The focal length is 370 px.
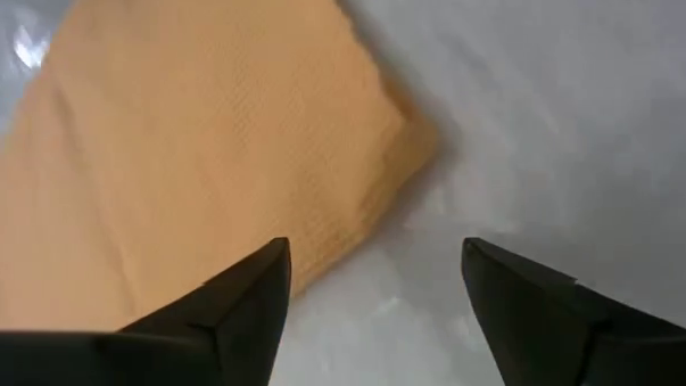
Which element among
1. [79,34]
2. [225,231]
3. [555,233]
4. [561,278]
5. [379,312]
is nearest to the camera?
[561,278]

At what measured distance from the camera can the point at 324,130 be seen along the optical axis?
0.15 metres

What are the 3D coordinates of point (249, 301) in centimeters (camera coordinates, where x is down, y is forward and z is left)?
(2.1, 7.1, 1.8)

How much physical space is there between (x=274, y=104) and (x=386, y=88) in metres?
0.05

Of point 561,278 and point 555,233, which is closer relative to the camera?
point 561,278

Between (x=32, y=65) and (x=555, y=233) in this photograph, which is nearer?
(x=555, y=233)

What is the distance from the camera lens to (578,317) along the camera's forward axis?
62 millimetres

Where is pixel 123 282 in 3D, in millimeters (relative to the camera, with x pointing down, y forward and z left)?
(51, 207, 124)

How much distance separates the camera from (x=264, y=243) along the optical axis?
0.16 meters

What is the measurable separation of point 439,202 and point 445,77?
0.141ft

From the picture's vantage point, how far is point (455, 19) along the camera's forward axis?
127 mm

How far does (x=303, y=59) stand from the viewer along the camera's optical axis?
0.15 m

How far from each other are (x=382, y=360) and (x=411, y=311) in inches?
0.89

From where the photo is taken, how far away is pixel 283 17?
160 mm

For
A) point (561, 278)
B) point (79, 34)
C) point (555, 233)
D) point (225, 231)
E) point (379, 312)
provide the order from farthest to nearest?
point (79, 34), point (225, 231), point (379, 312), point (555, 233), point (561, 278)

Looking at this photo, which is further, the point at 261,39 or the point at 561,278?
the point at 261,39

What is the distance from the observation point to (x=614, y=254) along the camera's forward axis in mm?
104

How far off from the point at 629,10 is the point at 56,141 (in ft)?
1.02

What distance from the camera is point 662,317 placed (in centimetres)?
9.9

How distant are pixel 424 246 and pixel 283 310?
0.188 ft

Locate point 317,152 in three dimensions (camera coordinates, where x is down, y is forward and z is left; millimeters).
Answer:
(-17, 150, 10)

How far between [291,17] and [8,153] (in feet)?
0.87

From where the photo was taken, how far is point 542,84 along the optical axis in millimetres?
113
